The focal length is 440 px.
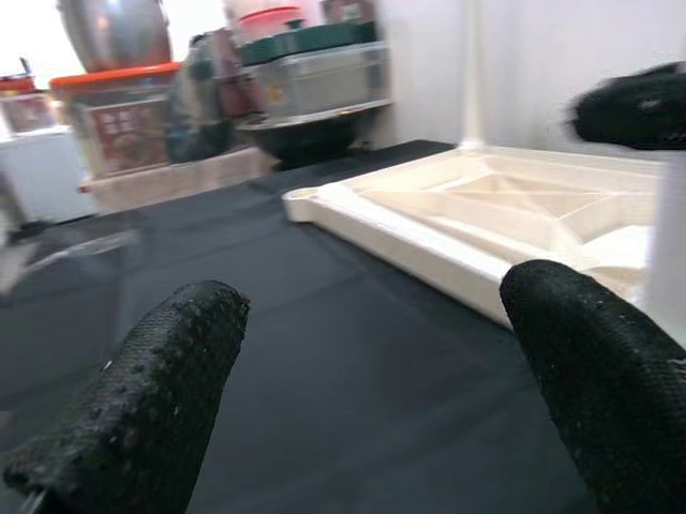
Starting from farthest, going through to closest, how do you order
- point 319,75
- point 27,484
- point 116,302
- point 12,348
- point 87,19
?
1. point 87,19
2. point 319,75
3. point 116,302
4. point 12,348
5. point 27,484

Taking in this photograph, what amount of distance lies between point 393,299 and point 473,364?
0.370 ft

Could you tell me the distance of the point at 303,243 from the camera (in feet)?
1.83

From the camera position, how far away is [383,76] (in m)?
1.11

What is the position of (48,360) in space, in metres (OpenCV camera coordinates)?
(-0.265, 0.098, 0.385)

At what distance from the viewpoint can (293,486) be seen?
0.23m

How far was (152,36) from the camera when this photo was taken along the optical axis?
127.9 cm

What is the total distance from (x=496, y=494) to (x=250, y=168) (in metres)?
1.27

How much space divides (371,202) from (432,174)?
7.05 inches

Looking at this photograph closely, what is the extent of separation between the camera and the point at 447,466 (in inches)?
8.83

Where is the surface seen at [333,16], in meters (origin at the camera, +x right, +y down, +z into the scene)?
(-0.044, -0.663, 1.251)

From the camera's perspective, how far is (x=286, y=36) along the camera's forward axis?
100.3 cm

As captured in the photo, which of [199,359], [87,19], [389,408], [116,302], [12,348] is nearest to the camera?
[199,359]

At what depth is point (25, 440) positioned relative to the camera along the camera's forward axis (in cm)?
29.4

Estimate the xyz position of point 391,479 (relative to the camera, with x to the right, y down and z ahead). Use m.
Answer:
(0.022, 0.117, 0.222)

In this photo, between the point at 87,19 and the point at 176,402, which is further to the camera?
the point at 87,19

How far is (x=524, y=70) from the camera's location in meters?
0.75

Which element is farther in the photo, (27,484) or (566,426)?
(566,426)

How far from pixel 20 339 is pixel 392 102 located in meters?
0.95

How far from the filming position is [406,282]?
41.9 centimetres

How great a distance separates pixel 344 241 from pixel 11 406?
35.3 cm

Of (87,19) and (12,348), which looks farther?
(87,19)

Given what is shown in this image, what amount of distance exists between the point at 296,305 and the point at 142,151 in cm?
108.7
